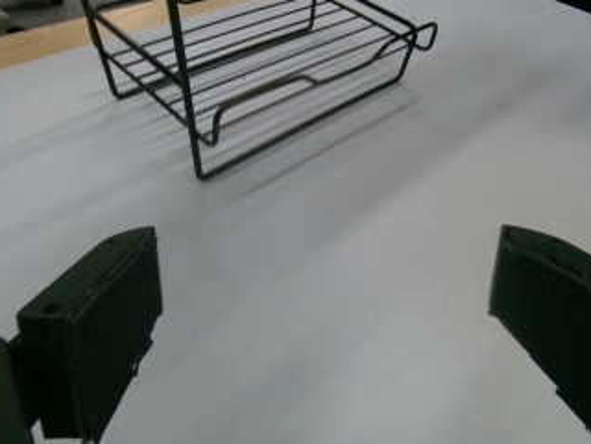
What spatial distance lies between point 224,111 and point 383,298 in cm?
17.0

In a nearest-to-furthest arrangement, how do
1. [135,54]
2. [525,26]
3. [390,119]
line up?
[390,119]
[135,54]
[525,26]

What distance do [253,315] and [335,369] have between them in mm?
44

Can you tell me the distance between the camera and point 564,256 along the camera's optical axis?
7.8 cm

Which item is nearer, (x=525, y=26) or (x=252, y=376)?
(x=252, y=376)

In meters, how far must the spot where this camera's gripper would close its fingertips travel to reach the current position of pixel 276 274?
0.092

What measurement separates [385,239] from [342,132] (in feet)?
0.311

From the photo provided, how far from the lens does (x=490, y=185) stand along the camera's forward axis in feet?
0.854

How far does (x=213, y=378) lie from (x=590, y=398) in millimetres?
133

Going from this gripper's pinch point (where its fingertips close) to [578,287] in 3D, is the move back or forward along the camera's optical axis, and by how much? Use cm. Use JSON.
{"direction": "back", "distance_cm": 4.2}

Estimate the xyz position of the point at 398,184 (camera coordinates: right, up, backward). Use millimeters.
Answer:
(64, 24, -253)

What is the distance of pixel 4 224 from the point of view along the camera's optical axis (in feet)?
0.677

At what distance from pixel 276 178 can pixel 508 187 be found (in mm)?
149

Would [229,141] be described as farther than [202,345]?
Yes

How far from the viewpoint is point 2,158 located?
0.237 m

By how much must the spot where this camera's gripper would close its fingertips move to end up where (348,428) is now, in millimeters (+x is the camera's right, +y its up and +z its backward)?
(15, -75, -46)

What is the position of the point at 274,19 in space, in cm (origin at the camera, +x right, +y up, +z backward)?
(-2.1, 19.5, -38.4)

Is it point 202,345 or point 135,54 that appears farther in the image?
point 135,54

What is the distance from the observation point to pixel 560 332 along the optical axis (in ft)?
0.251

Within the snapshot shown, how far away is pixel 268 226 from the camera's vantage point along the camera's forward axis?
22.2 cm

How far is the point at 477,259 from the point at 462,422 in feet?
0.289

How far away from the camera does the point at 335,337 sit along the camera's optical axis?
7.25 inches

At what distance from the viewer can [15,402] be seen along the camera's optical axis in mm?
49

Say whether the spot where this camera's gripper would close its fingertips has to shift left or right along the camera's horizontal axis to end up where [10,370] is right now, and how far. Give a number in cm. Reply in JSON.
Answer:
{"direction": "left", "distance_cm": 4.6}

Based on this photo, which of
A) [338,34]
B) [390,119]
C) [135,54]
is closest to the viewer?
[390,119]

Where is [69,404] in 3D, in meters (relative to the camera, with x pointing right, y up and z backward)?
(-0.036, -0.029, -0.062)

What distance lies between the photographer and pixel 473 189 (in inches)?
10.09
